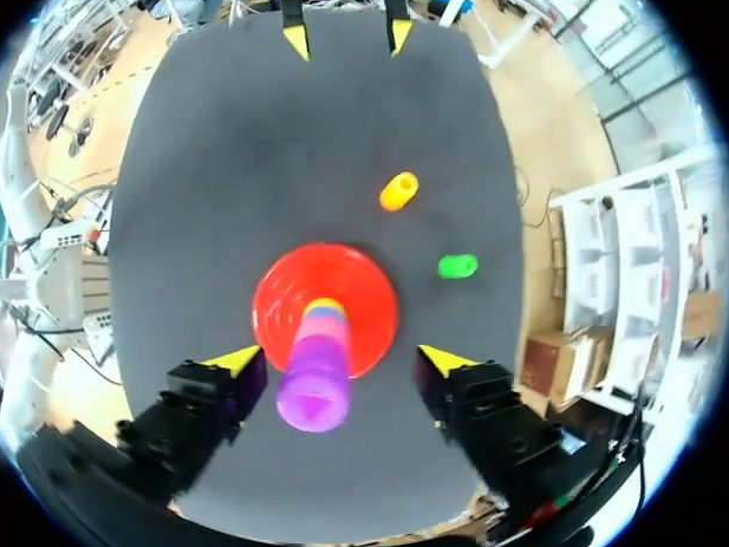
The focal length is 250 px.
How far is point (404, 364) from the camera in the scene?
1.043ft

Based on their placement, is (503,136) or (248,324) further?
(503,136)

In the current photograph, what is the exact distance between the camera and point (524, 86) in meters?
1.203

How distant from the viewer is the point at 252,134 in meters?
0.277

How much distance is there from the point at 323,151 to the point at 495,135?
0.941ft

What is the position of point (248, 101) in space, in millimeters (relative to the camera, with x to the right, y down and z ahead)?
(-167, -253, 273)

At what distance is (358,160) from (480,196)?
0.183 meters

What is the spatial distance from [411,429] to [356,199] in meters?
0.342

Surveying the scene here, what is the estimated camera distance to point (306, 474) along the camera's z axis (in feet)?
0.981

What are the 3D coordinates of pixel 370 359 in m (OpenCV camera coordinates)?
(0.008, 0.104, 0.288)

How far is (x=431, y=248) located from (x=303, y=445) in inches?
13.36

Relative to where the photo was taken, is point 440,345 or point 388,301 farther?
point 440,345

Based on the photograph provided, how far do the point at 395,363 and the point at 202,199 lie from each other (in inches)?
13.33

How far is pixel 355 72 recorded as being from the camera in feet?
0.962

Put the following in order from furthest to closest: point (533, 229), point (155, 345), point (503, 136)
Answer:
point (533, 229) > point (503, 136) > point (155, 345)

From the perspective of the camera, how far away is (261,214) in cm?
28.5

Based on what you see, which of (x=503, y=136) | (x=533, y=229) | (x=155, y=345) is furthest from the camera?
(x=533, y=229)

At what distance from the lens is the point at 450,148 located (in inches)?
12.53

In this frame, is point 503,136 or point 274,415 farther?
point 503,136

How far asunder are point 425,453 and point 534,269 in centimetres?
128.0

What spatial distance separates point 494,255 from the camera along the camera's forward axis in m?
0.332

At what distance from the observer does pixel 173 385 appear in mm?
60

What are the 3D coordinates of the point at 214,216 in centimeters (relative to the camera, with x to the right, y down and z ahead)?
(-19.3, -7.2, 27.5)
